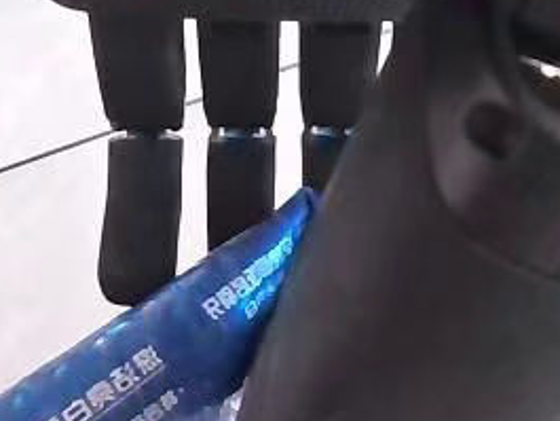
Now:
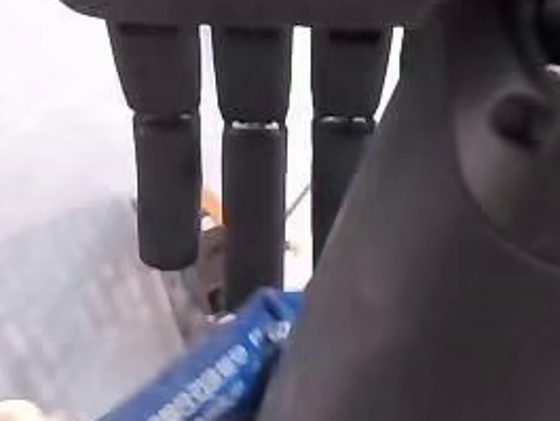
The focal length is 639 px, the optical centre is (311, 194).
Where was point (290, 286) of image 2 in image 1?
moved
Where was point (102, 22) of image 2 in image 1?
moved
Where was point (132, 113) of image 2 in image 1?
moved
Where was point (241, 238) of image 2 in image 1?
moved
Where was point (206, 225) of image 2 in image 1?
moved
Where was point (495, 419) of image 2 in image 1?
on the gripper
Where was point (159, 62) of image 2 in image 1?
on the gripper
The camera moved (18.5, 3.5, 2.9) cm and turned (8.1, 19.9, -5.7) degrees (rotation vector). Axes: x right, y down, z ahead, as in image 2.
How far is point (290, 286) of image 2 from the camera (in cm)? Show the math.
Same point in image 1: it moved, so can't triangulate
Depth by eye: about 7.1 cm
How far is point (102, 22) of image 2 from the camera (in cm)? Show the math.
Same point in image 1: it moved, so can't triangulate
Depth by eye: about 5.2 cm
